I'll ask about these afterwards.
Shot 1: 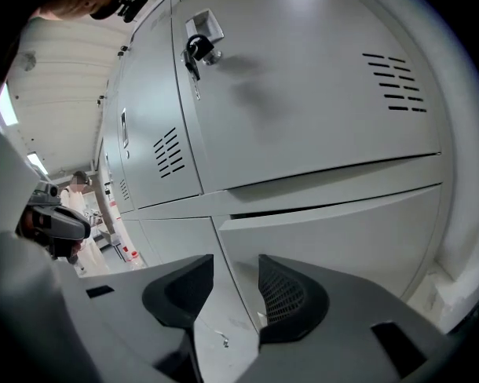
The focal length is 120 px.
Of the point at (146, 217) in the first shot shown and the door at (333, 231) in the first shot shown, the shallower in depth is the door at (333, 231) in the first shot shown.
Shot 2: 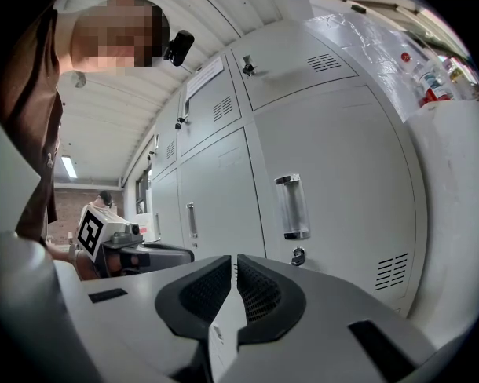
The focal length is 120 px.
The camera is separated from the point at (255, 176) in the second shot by 24.1 centimeters.
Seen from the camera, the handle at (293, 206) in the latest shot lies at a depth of 18.5 centimeters.
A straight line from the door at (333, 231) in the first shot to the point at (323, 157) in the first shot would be 5.7 centimeters long.
